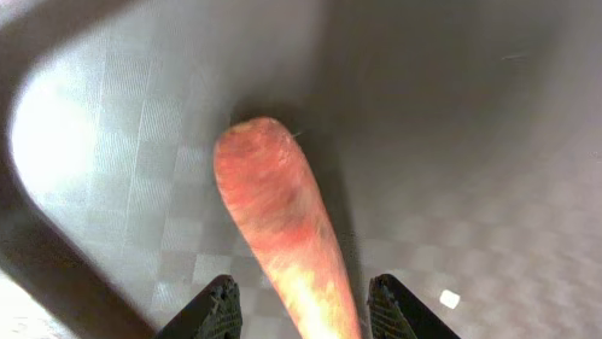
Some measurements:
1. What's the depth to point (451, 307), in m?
0.180m
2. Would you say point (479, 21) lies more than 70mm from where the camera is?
yes
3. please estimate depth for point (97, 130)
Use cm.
11.8cm
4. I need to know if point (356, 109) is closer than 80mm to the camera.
no
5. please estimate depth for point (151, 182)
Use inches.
5.0in
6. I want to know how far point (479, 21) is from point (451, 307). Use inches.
4.9in
